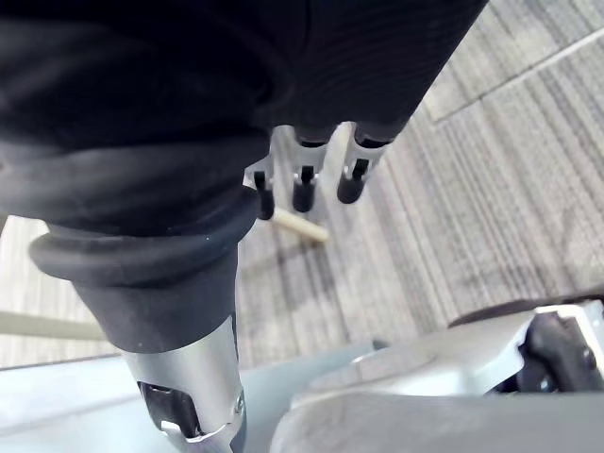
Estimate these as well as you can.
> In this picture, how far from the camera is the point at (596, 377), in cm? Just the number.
12.3
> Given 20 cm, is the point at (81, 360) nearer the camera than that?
No
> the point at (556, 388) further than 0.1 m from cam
Yes
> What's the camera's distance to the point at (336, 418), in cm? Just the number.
10.6
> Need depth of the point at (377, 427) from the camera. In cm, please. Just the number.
9.9
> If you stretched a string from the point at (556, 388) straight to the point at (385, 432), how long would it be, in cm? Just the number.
9.2
